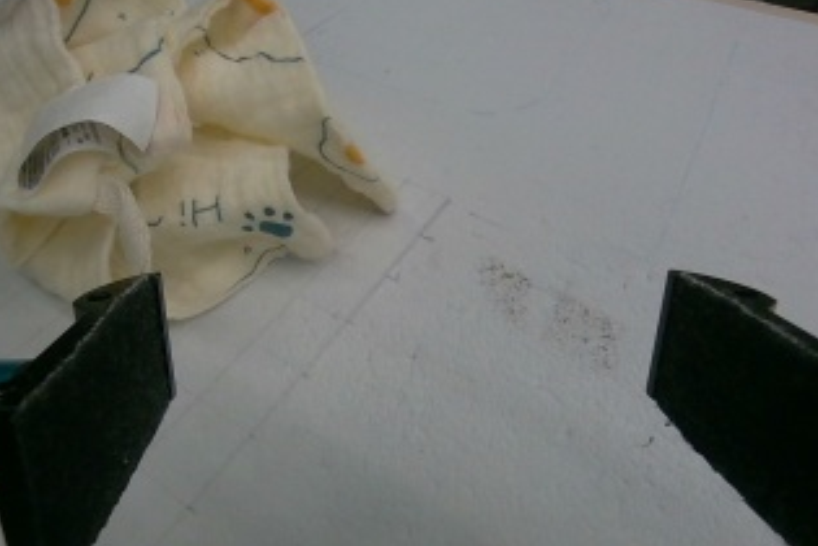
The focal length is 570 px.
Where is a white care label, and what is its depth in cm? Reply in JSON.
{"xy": [97, 118], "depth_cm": 15.6}
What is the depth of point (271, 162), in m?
0.184
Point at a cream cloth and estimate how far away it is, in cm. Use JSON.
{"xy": [183, 209], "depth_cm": 18.0}
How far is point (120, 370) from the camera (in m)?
0.083
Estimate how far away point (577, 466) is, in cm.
15.0
